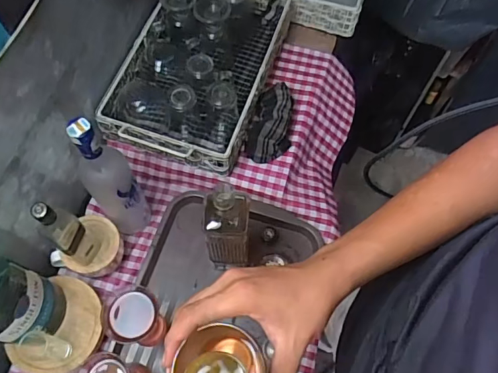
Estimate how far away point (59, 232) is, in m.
0.654
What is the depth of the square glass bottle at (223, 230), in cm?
71.5
